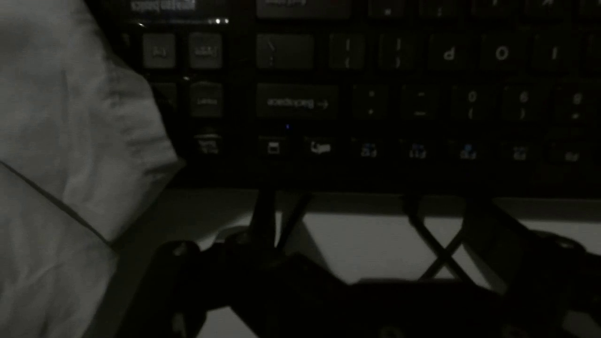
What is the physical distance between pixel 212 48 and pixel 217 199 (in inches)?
2.60

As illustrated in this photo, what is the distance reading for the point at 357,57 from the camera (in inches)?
5.27

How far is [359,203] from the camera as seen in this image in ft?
0.518

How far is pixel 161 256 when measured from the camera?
0.343 feet

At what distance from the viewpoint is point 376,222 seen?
158 millimetres

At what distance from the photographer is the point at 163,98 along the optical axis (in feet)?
0.463

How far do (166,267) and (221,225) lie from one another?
0.062 metres

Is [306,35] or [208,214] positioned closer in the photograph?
[306,35]

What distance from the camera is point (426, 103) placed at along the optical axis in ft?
0.446

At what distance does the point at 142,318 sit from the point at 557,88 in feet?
0.521

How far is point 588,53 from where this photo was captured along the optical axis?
13.0cm

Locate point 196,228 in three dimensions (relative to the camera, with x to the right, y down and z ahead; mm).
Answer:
(-50, 27, 162)

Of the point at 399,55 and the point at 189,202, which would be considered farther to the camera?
the point at 189,202

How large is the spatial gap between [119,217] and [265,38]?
9.2 cm

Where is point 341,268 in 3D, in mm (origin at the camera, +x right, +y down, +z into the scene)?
(18, 46, 163)

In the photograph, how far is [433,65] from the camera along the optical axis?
13.3cm

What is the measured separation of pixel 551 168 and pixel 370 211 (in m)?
0.074

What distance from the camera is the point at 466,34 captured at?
13.1 centimetres

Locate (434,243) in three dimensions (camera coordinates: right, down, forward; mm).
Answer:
(60, 33, 158)

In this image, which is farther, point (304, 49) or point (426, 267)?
point (426, 267)
